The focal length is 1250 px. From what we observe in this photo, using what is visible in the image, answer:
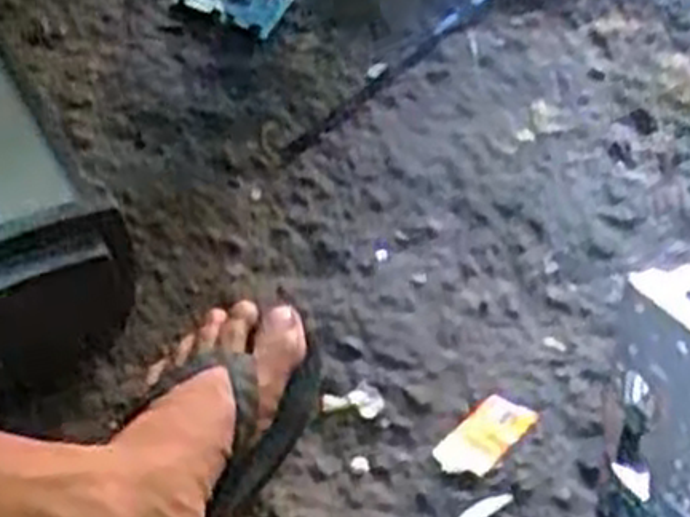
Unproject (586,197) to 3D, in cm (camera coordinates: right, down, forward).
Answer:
(17.5, -4.4, 95.5)

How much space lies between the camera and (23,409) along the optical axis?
30.85 inches

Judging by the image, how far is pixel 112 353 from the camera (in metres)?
0.805

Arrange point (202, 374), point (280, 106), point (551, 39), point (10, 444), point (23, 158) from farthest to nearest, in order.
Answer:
1. point (551, 39)
2. point (280, 106)
3. point (23, 158)
4. point (202, 374)
5. point (10, 444)

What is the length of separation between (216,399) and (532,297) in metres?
0.269

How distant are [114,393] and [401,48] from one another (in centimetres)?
37.4

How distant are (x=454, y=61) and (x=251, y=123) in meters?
0.176

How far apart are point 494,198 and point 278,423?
273 mm

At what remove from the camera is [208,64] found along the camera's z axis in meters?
0.954

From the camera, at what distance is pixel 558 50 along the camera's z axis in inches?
40.82

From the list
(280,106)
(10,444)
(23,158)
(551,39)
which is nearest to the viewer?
(10,444)

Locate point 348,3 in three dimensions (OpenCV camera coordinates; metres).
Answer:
(0.001, -0.201, 1.019)

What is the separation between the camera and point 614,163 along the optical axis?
98.4 centimetres

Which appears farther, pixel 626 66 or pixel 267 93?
pixel 626 66

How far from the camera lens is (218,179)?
0.902 metres

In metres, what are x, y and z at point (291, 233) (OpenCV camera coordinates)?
(-0.037, -0.017, 0.873)

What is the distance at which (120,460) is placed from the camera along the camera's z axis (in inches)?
25.39

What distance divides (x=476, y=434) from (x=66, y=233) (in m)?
0.295

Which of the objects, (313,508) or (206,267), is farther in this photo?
(206,267)

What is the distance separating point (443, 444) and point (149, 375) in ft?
0.632

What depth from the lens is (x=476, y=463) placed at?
0.795 m

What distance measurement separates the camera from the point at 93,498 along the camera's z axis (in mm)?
625

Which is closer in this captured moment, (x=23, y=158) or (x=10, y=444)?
(x=10, y=444)
